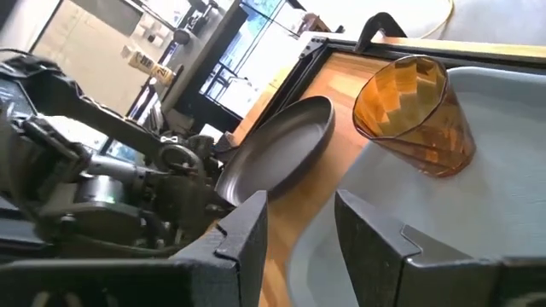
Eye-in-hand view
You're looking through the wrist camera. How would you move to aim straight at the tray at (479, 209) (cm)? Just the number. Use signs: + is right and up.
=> [18.2, -8.7]
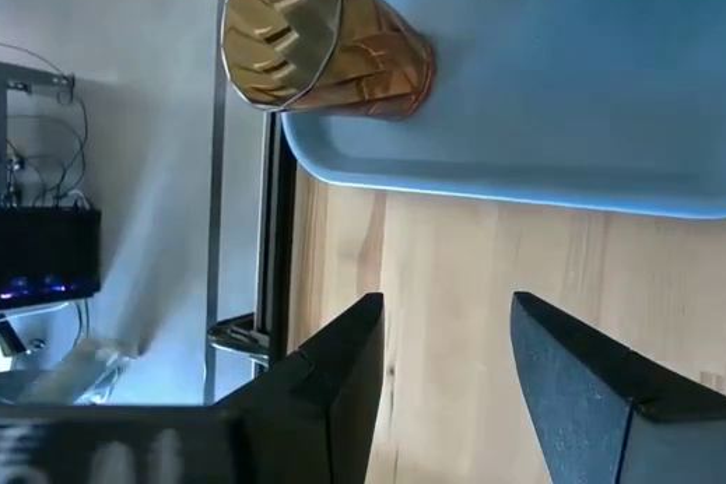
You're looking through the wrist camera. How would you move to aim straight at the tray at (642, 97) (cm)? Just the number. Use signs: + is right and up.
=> [11.5, 4.3]
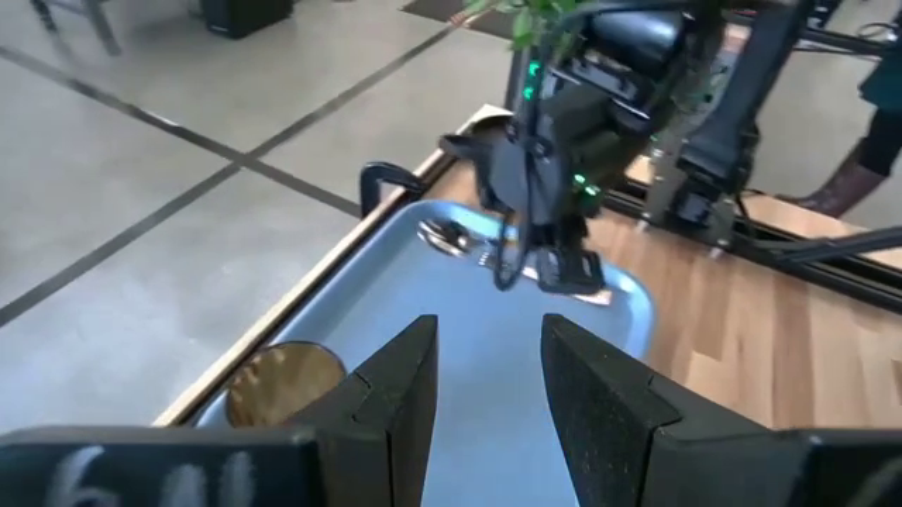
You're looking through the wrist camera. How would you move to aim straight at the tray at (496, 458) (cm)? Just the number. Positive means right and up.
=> [2.9, -27.1]
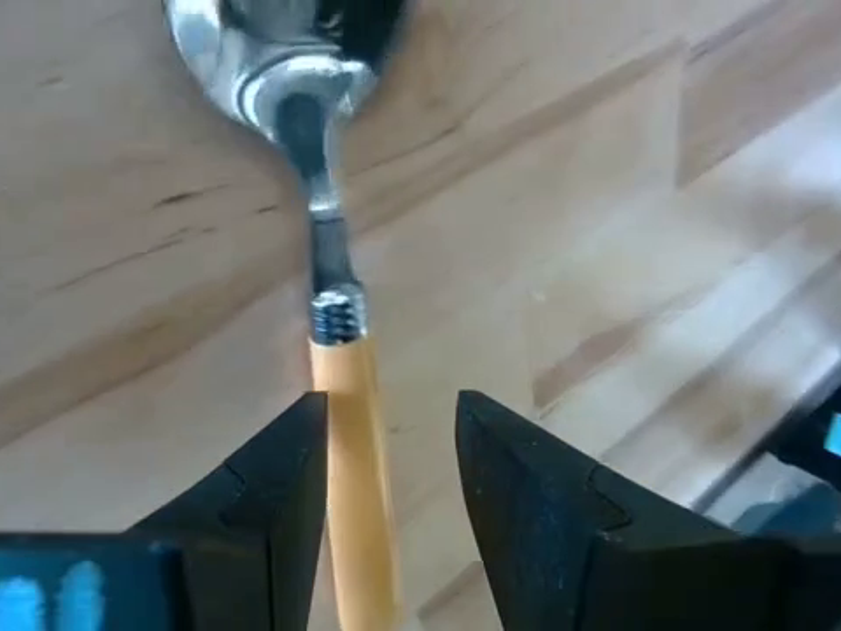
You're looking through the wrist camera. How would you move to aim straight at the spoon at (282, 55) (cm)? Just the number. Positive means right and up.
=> [-2.0, 6.4]
